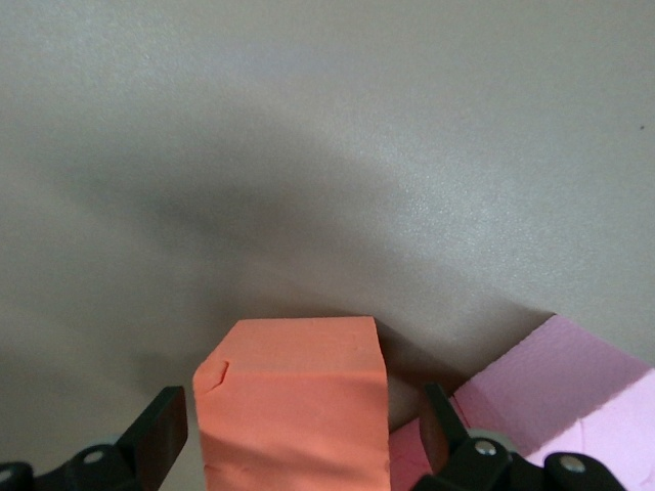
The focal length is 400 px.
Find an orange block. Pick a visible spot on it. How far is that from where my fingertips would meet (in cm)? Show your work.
Where the fingertips would meet: pixel (303, 391), depth ≈ 16.4 cm
Orange block: pixel (292, 399), depth ≈ 12.2 cm
Ahead = object depth − fingertip depth = 12.2 − 16.4 = -4.2 cm
Right of the fingertips ≈ -0.1 cm
Down from the fingertips ≈ -1.2 cm
Straight-line distance = √(ahead² + right² + down²) = √((-4.2)² + (-0.1)² + (-1.2)²) = 4.4 cm
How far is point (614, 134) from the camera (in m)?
0.16
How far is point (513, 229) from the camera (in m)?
0.17
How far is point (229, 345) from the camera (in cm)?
14.8
